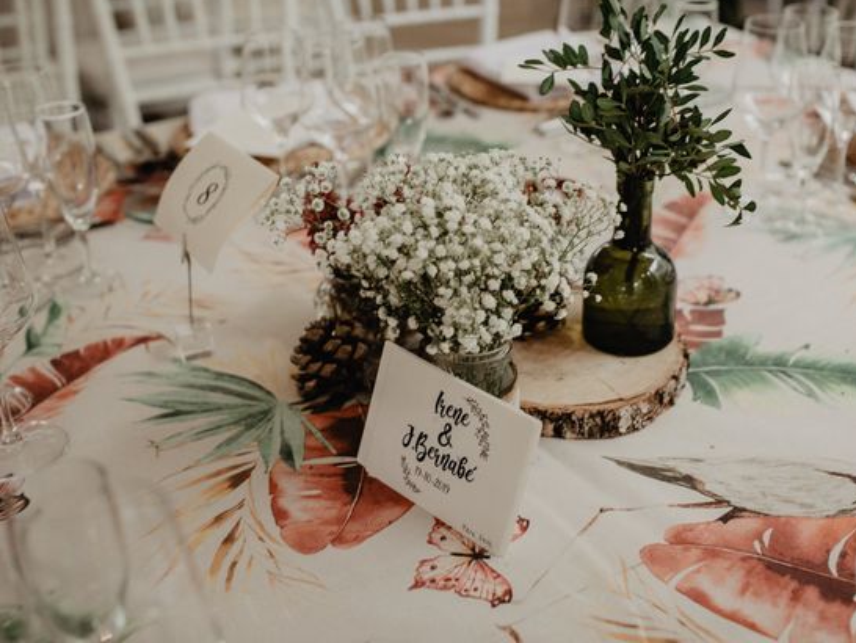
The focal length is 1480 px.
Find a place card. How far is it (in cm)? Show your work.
Position in the image: (449, 447)
Edge pixels: (378, 374), (515, 524)
Size in pixels = √((515 - 378)² + (524 - 374)²) = 203 px
Actual size ≈ 16.2 cm
Distance from the camera = focal length · actual size / size in pixels = 1480 · 16.2 / 203 = 118.1 cm
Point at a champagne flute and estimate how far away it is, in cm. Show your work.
Position in the image: (74, 181)
Edge pixels: (60, 102), (93, 297)
Size in pixels = √((93 - 60)² + (297 - 102)²) = 198 px
Actual size ≈ 20.2 cm
Distance from the camera = focal length · actual size / size in pixels = 1480 · 20.2 / 198 = 151.0 cm
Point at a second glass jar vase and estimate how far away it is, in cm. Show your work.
Position in the image: (631, 281)
Edge pixels: (626, 355), (637, 176)
Size in pixels = √((637 - 626)² + (355 - 176)²) = 179 px
Actual size ≈ 16.1 cm
Distance from the camera = focal length · actual size / size in pixels = 1480 · 16.1 / 179 = 133.1 cm
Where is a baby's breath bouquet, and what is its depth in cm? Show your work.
Position in the image: (449, 242)
Edge pixels: (267, 220), (583, 251)
Size in pixels = √((583 - 267)² + (251 - 220)²) = 318 px
Actual size ≈ 25.2 cm
Distance from the camera = focal length · actual size / size in pixels = 1480 · 25.2 / 318 = 117.3 cm
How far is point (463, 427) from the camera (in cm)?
117.2
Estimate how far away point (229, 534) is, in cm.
119.0
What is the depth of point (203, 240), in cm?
136.5
